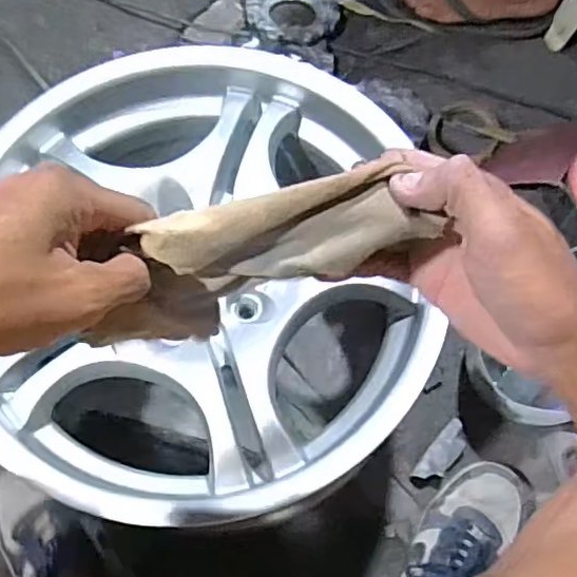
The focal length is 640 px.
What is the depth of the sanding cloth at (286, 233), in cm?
29.9
